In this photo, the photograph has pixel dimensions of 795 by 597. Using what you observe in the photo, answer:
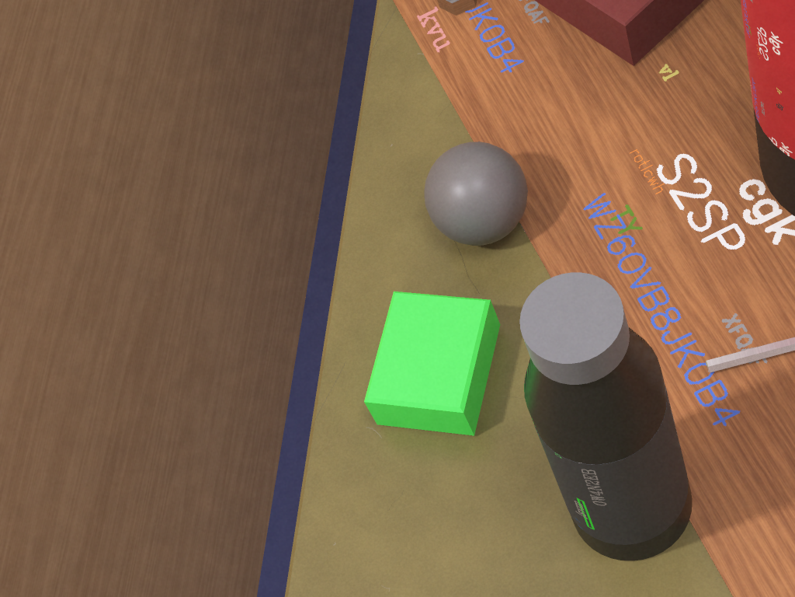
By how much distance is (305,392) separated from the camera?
5.345 feet

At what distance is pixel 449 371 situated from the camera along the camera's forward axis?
0.63 m

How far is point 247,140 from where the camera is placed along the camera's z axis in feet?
5.03

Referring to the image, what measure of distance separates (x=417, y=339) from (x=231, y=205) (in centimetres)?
87.6

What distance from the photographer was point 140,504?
1.30 m

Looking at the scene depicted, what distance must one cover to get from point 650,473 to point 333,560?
0.14m

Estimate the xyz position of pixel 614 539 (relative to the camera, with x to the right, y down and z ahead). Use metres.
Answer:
(0.073, 0.081, 0.580)

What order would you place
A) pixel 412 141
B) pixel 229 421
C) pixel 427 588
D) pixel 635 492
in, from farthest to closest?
pixel 229 421, pixel 412 141, pixel 427 588, pixel 635 492

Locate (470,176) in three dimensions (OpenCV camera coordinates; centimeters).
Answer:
(2.7, -4.6, 64.5)

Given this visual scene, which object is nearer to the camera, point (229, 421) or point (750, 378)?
point (750, 378)

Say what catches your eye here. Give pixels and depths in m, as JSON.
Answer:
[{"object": "block", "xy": [433, 363], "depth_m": 0.630}, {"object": "ball", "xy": [476, 193], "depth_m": 0.644}]

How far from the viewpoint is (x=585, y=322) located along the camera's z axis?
492mm

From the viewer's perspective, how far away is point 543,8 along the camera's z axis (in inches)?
28.65

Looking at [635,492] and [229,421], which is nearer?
[635,492]

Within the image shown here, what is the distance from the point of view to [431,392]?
62.4 cm

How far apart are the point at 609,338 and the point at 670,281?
0.545ft

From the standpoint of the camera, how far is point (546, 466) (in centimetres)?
62.2

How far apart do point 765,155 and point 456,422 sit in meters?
0.15
